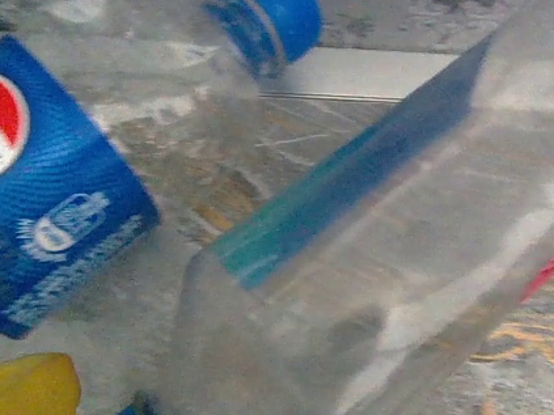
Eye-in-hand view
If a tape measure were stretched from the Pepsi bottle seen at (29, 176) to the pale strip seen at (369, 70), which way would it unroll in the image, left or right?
right
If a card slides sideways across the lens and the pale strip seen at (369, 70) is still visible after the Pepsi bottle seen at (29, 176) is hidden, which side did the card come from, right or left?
left
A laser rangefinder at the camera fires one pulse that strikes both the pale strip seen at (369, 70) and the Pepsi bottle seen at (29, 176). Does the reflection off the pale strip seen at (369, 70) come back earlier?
no
